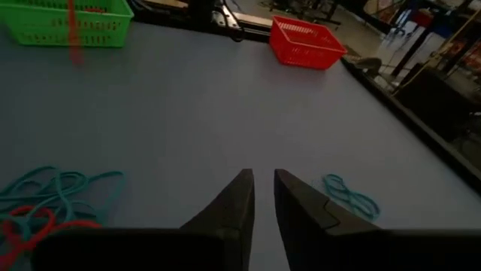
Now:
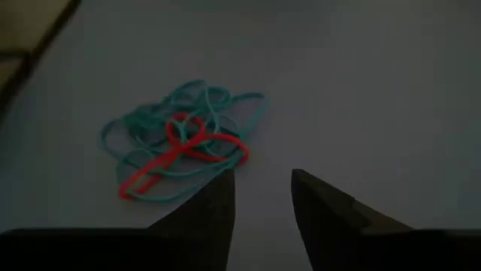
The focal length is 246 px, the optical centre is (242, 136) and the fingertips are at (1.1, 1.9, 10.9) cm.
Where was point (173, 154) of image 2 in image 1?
[13, 254]
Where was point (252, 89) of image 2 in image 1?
[109, 169]
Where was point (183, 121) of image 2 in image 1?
[27, 215]
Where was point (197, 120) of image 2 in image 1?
[45, 211]
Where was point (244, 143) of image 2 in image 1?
[100, 224]
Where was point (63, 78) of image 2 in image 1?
out of view
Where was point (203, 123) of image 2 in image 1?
[52, 212]
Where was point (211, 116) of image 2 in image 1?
[63, 203]
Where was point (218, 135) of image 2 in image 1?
[71, 222]
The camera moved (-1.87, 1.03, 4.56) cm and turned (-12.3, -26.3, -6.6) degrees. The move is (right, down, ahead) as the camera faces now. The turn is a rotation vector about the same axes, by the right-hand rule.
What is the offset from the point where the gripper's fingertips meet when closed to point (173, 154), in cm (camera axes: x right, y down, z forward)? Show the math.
Match in image 1: (13, 254)
Lens distortion: small
Without the rotation = (13, 254) rotated by (12.3, 26.3, 6.6) degrees = (169, 161)
Shift in y = 161 - 154 = 7 px, too small to triangulate
Depth ~ 17.0 cm
Right of the camera = (x - centre x) * depth / focal length = (173 - 242) * 17.0 / 246 = -4.8 cm
Down from the camera = (y - centre y) * depth / focal length = (154 - 136) * 17.0 / 246 = 1.2 cm
From the fingertips = (right, down, depth) - fingertips = (-4.8, 1.2, 17.0) - (1.1, 1.9, 10.9) = (-5.9, -0.7, 6.1) cm
If I closed now, would that point be between the fingertips? no
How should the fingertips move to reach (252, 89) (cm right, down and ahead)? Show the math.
Match in image 1: (109, 169)
Lens distortion: small, but the shift is too small to rely on once the turn is undone
Depth ~ 21.7 cm
Right of the camera = (x - centre x) * depth / focal length = (252 - 242) * 21.7 / 246 = 0.9 cm
Down from the camera = (y - centre y) * depth / focal length = (89 - 136) * 21.7 / 246 = -4.1 cm
From the fingertips = (right, down, depth) - fingertips = (0.9, -4.1, 21.7) - (1.1, 1.9, 10.9) = (-0.2, -6.0, 10.8) cm
If I closed now, would that point be between the fingertips? no
